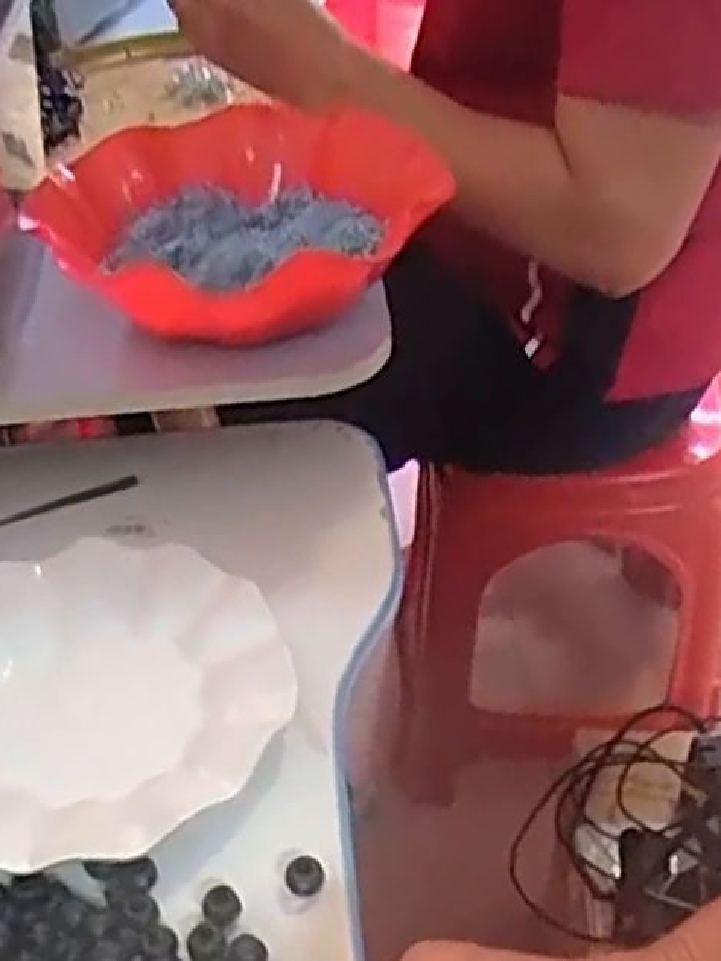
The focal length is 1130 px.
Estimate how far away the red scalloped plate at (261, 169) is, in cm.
66.0
